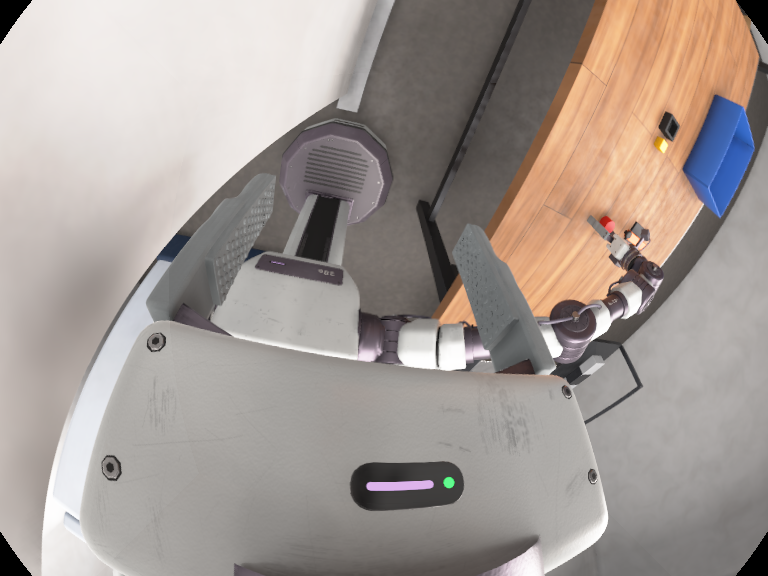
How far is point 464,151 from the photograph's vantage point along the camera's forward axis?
1073mm

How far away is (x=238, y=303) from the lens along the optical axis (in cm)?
42.8

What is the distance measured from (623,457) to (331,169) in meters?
4.754

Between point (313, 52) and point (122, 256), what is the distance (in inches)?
15.70

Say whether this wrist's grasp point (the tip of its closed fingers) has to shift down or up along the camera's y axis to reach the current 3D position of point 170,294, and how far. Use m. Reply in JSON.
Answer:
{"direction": "down", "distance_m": 0.040}

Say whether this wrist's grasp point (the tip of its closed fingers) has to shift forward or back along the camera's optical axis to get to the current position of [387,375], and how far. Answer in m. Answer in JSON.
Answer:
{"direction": "back", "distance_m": 0.091}

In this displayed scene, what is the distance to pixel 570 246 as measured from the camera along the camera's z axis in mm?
693

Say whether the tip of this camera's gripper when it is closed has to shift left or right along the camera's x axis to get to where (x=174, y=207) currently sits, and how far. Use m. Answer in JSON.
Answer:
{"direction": "left", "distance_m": 0.122}

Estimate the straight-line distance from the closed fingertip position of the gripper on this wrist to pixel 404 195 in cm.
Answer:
142.5

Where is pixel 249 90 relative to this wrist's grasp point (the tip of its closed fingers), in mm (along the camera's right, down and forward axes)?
(-108, -130, 30)

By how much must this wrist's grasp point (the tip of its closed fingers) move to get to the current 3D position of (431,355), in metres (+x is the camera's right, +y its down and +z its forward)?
(0.090, 0.157, 0.323)

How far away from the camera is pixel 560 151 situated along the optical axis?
0.498 m

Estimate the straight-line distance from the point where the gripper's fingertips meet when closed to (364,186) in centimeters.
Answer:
112.2

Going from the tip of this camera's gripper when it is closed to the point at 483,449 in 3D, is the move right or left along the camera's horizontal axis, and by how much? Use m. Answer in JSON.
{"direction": "right", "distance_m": 0.025}

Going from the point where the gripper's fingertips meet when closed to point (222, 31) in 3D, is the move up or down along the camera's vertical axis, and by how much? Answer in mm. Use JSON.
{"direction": "up", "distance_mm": 118}

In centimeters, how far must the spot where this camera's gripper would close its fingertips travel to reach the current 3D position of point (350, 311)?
36.7

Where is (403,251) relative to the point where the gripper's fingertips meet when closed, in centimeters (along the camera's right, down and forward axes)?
(13.2, -19.6, 160.9)

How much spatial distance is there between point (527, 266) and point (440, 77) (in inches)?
38.98

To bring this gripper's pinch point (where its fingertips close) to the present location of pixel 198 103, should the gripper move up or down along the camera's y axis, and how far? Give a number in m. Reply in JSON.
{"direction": "up", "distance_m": 0.073}

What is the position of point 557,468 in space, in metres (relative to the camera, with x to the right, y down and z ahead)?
(0.037, 0.039, 0.041)
